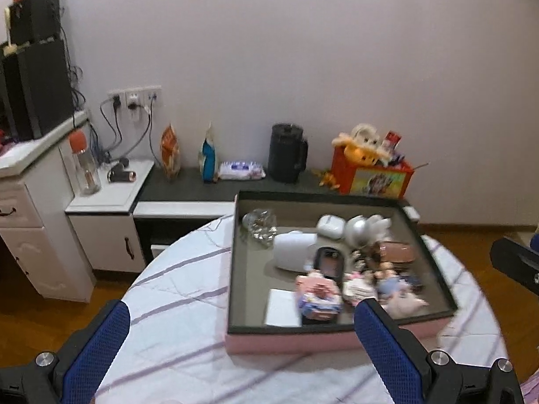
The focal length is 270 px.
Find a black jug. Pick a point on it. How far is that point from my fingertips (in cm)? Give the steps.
Where the fingertips would meet: at (238, 293), depth ≈ 13.1 cm
Black jug: at (286, 153), depth ≈ 105.1 cm
Ahead = object depth − fingertip depth = 105.1 − 13.1 = 92.0 cm
Right of the fingertips ≈ 19.0 cm
Down from the fingertips ≈ -31.0 cm
Straight-line distance = √(ahead² + right² + down²) = √(92.0² + 19.0² + (-31.0)²) = 98.9 cm
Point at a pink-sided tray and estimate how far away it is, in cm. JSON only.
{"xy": [289, 340], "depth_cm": 24.8}
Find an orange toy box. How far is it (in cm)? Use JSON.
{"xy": [371, 173], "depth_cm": 99.5}
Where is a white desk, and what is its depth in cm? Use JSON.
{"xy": [12, 197], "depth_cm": 68.6}
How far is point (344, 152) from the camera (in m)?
0.998
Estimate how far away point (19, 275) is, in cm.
116.0
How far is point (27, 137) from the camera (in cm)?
75.6
